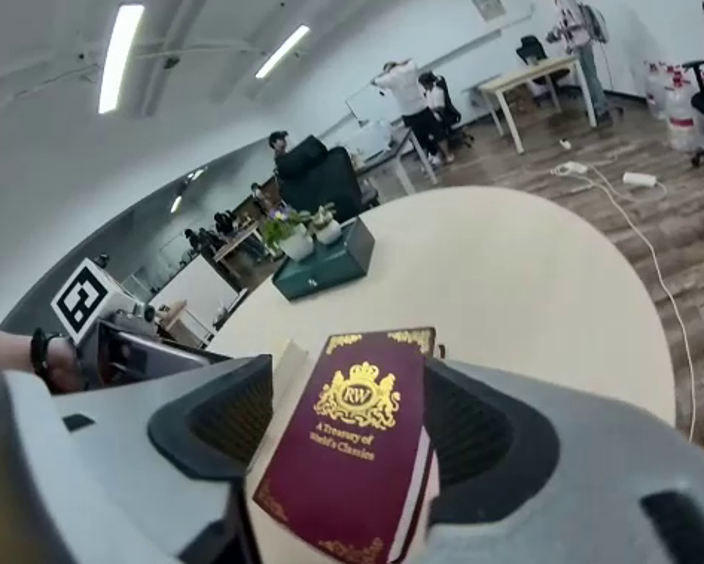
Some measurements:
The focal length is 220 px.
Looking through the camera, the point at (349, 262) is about forty-six centimetres away.
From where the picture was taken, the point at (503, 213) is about thirty-five centimetres away.
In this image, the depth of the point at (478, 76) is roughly two hundred seventy-two centimetres.
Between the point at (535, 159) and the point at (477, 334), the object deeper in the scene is the point at (535, 159).
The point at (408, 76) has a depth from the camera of one hundred ninety-eight centimetres.
